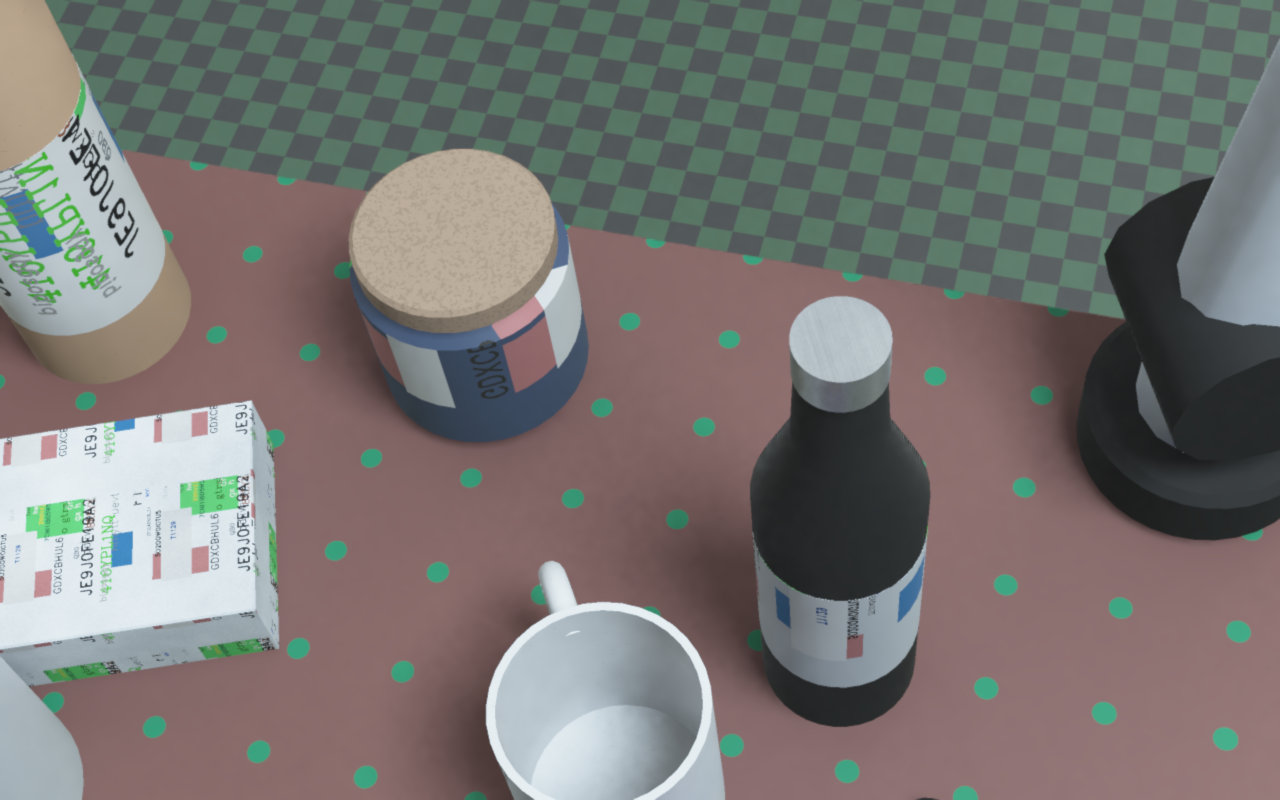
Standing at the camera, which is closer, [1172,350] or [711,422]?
[1172,350]

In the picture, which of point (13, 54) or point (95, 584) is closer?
point (13, 54)

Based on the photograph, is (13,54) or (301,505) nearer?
(13,54)

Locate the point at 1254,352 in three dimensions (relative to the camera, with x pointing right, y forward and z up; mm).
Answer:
(214, 663, 17)

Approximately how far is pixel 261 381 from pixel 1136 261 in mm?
380

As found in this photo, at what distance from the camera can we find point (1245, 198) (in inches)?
24.83

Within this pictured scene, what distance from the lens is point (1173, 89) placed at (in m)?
1.66

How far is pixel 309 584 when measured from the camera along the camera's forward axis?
79.0 cm

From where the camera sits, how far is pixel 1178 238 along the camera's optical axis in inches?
27.34

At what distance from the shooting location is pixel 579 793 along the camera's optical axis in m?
0.73

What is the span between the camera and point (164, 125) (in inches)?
68.43

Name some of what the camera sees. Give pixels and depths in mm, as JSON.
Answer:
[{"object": "jar", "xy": [469, 294], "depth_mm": 738}]

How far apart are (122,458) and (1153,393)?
0.41 m

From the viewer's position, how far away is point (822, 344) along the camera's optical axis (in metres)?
0.56

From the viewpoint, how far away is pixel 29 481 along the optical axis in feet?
2.57

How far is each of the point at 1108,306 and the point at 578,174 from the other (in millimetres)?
467

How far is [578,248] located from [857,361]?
333 millimetres

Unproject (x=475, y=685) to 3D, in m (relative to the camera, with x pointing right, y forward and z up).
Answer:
(-0.066, 0.760, -0.114)
